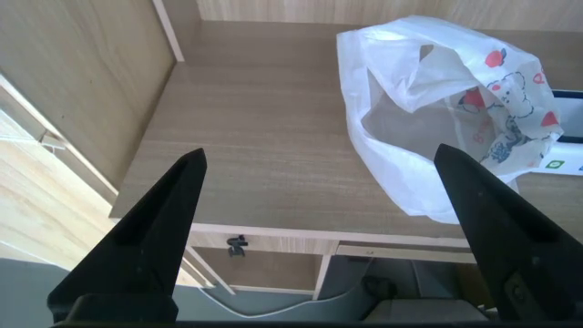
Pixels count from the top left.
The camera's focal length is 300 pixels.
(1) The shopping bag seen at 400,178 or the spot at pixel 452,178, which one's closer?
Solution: The spot at pixel 452,178
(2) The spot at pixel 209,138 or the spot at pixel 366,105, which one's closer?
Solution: The spot at pixel 366,105
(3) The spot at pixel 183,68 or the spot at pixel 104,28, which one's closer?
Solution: The spot at pixel 104,28
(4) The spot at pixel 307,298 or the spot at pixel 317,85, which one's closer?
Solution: The spot at pixel 317,85
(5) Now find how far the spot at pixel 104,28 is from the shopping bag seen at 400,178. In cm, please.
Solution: 40.0 centimetres
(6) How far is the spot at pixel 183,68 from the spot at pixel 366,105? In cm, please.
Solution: 36.5 centimetres
